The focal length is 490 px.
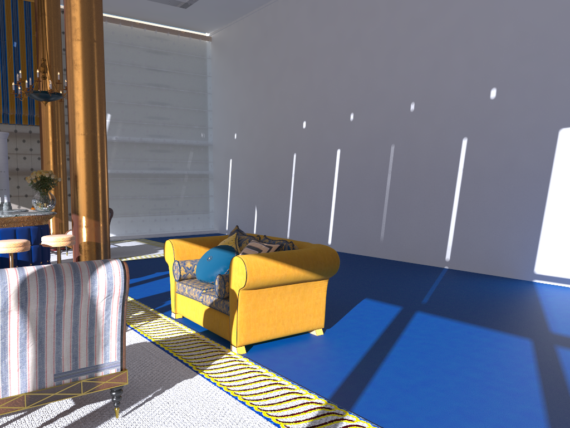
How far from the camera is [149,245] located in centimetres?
1163

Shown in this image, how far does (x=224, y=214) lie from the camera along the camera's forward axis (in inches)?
564

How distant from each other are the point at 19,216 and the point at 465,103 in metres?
6.61

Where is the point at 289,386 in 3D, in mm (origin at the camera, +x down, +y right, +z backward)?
(1158, -40, -3424)

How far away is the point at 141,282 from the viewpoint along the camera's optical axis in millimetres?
7243

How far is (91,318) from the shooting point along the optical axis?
2.73m

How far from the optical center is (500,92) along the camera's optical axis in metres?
7.37

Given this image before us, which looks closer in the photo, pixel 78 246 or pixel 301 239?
pixel 78 246

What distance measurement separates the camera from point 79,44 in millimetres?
6653

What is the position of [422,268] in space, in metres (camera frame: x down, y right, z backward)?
(0.83, 2.12, -8.24)

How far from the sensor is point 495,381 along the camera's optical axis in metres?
3.52

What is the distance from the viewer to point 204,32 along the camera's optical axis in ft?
47.0

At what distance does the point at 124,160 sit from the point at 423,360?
11.1 metres

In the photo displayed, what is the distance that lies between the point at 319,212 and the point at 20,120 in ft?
24.5

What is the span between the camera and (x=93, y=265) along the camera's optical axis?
2690 mm

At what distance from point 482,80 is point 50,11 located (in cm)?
884

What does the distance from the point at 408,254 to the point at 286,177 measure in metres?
4.02

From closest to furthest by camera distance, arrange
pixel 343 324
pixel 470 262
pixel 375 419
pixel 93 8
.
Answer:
pixel 375 419 < pixel 343 324 < pixel 93 8 < pixel 470 262

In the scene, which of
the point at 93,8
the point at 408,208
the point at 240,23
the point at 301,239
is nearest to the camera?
the point at 93,8

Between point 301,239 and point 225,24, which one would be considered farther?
point 225,24

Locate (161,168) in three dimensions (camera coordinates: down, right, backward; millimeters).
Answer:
(-1415, -3743, -13798)

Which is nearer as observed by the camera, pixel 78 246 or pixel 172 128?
pixel 78 246

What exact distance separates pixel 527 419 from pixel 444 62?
256 inches
